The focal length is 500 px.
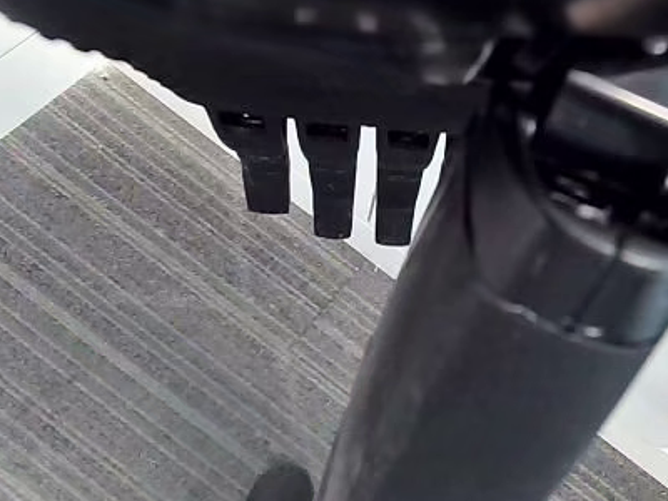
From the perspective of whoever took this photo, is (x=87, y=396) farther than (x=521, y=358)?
Yes

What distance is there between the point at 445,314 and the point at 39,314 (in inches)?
27.24

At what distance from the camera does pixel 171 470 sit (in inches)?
23.85

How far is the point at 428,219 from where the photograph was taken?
63mm

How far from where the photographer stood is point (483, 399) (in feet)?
0.191

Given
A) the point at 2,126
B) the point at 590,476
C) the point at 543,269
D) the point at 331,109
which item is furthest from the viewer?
the point at 2,126

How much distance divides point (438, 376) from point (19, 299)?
704mm

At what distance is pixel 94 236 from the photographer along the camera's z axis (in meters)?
0.681

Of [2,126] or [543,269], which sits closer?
[543,269]

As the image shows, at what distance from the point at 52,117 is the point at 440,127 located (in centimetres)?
77.0

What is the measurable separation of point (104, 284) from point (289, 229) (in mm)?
224

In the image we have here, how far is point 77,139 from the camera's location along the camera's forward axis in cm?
72.1

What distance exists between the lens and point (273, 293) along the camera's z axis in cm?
66.3

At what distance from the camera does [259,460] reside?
0.606m

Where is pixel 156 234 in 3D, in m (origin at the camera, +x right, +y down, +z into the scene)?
(-0.217, -0.019, 0.684)

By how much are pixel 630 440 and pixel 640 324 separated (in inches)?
26.75

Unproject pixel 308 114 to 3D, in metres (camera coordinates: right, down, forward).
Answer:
(-0.004, -0.021, 0.081)

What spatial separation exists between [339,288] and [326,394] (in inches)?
5.29

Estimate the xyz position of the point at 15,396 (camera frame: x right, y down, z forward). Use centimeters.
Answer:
(-34.5, 16.2, 63.0)

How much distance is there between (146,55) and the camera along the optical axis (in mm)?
69

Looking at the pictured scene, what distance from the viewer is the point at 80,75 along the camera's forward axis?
0.766 metres

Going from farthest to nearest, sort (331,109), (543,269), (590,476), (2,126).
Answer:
(2,126) > (590,476) > (331,109) > (543,269)

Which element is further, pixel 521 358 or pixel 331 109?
pixel 331 109
